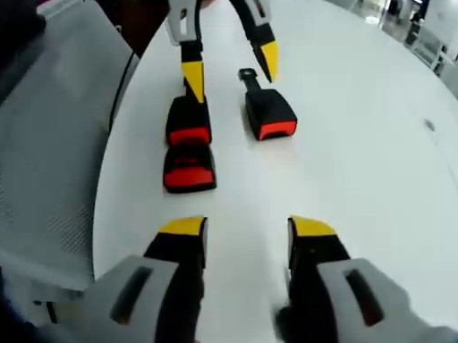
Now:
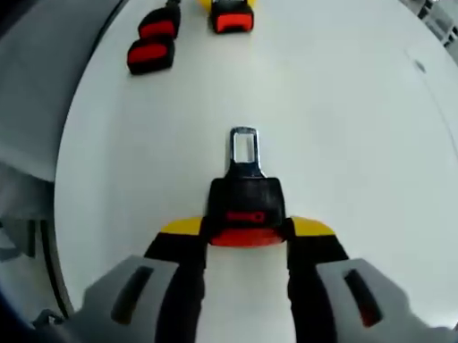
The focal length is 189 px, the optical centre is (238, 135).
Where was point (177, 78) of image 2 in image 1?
[225, 198]
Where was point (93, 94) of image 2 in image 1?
[122, 207]
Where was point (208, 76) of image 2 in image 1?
[259, 199]
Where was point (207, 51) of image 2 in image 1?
[252, 165]
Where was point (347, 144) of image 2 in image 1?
[381, 242]
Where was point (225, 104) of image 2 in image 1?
[282, 232]
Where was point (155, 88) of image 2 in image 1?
[202, 215]
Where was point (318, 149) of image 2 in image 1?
[360, 255]
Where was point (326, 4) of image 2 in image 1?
[345, 73]
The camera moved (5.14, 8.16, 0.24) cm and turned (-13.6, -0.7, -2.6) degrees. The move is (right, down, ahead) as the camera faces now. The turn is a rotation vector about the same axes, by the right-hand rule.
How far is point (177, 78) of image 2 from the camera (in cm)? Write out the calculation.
Match in image 1: (225, 198)
Lens distortion: too large to triangulate
Depth ≈ 18.5 cm
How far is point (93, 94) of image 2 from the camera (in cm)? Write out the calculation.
Match in image 1: (122, 207)
Lens distortion: too large to triangulate
Depth ≈ 17.6 cm
